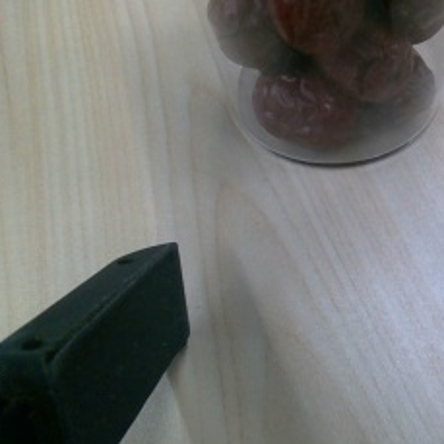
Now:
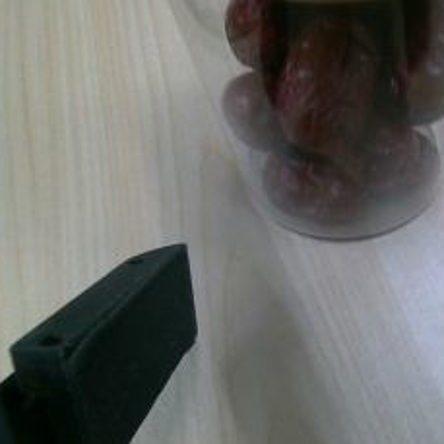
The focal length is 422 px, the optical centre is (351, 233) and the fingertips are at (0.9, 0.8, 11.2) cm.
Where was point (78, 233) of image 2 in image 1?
[61, 168]
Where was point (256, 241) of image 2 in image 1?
[247, 169]
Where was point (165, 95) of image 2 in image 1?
[149, 35]
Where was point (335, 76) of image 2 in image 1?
out of view
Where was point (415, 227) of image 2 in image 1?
[411, 153]
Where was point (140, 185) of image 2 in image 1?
[125, 120]
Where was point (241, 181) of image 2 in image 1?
[230, 112]
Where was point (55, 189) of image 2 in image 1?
[35, 126]
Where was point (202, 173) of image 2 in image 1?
[190, 107]
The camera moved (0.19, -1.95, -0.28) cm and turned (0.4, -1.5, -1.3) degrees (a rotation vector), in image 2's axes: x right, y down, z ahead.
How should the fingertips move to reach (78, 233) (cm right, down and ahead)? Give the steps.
In image 1: (61, 168)
Lens distortion: small
Corrected for the turn = (61, 168) rotated by (-0.4, 1.5, 1.3) degrees = (79, 166)
Parallax in y = 166 - 233 = -67 px
Pixels from centre = 166 - 233 = -67 px
Depth = (focal length * move down - pixels from centre * move ahead) / parallax = (422 * (-1.95) - (-67) * (-0.28)) / (-67) = (-822.9 - 18.76) / (-67) = -841.66 / (-67) = 12.6 cm
Right of the camera = (x - centre x) * depth / focal length = (78 - 351) * 12.6 / 422 = -8.2 cm
Down from the camera = (y - centre y) * depth / focal length = (233 - 233) * 12.6 / 422 = 0.0 cm
Offset = (right, down, depth) - fingertips = (-8.2, 0.0, 12.6) - (0.9, 0.8, 11.2) = (-9.1, -0.8, 1.4) cm
Would closing now pinch that exact spot? no
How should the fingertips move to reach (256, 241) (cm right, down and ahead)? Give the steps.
In image 1: (247, 169)
Lens distortion: small
Corrected for the turn = (247, 169) rotated by (-0.4, 1.5, 1.3) degrees = (260, 170)
Parallax in y = 170 - 241 = -71 px
Pixels from centre = 170 - 233 = -63 px
Depth = (focal length * move down - pixels from centre * move ahead) / parallax = (422 * (-1.95) - (-63) * (-0.28)) / (-71) = (-822.9 - 17.64) / (-71) = -840.54 / (-71) = 11.8 cm
Right of the camera = (x - centre x) * depth / focal length = (256 - 351) * 11.8 / 422 = -2.7 cm
Down from the camera = (y - centre y) * depth / focal length = (241 - 233) * 11.8 / 422 = 0.2 cm
Offset = (right, down, depth) - fingertips = (-2.7, 0.2, 11.8) - (0.9, 0.8, 11.2) = (-3.6, -0.6, 0.6) cm
Would closing now pinch that exact spot? maybe
